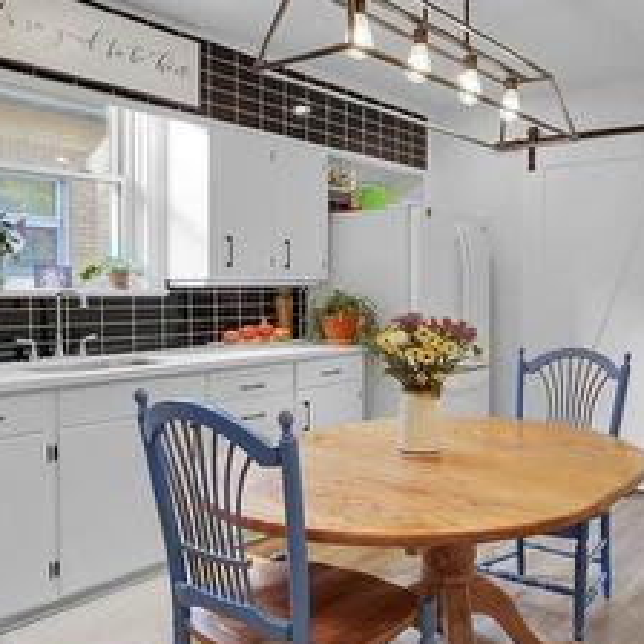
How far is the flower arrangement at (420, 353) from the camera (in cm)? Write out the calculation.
Edge pixels: (372, 349), (482, 349)
Real span ≈ 33.8 cm
Span in pixels = 482 - 372 = 110 px
Focal length ≈ 740 px
Distance from the camera = focal length · real span / span in pixels = 740 · 33.8 / 110 = 227.4 cm
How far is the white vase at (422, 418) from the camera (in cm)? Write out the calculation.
Edge pixels: (419, 391), (419, 454)
Real span ≈ 19.8 cm
Span in pixels = 454 - 391 = 63 px
Distance from the camera = focal length · real span / span in pixels = 740 · 19.8 / 63 = 232.6 cm
